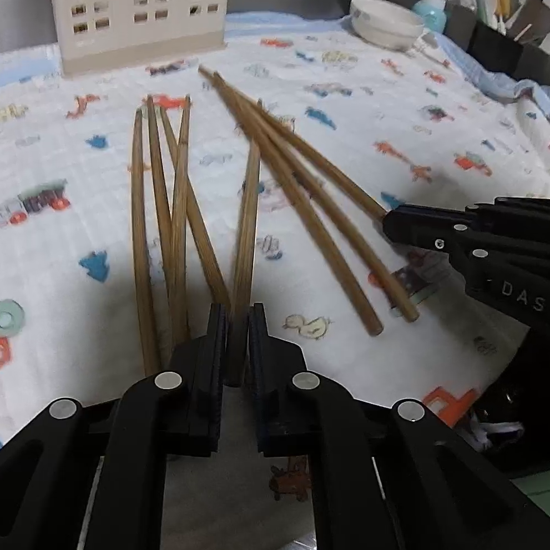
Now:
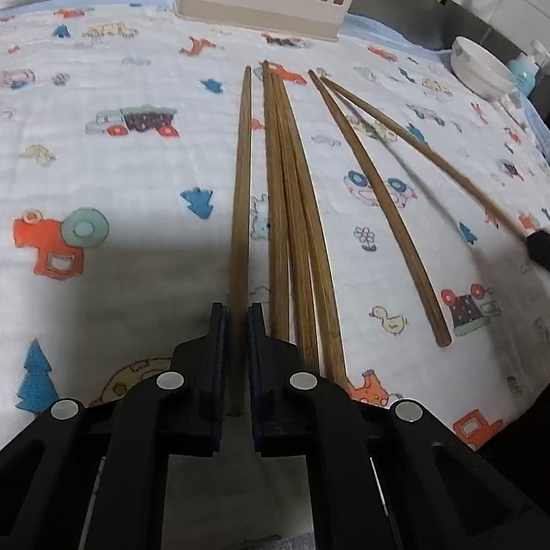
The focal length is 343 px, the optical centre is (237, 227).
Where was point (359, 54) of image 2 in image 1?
[251, 51]
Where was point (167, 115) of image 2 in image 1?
[58, 188]
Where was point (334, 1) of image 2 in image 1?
[209, 10]
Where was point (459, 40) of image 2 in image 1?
[355, 2]
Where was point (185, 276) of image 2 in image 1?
[92, 340]
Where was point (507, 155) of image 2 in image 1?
[431, 99]
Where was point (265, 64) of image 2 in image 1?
[149, 99]
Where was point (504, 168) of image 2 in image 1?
[429, 115]
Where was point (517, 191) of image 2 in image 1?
[448, 133]
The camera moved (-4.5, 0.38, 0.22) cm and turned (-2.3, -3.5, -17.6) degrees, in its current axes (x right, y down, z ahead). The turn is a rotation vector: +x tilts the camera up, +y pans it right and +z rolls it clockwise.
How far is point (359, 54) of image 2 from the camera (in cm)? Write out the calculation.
Match in image 1: (251, 51)
Lens distortion: too large to triangulate
Estimated depth ≈ 34.8 cm
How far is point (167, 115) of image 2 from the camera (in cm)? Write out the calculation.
Match in image 1: (58, 188)
Lens distortion: too large to triangulate
Estimated depth ≈ 19.6 cm
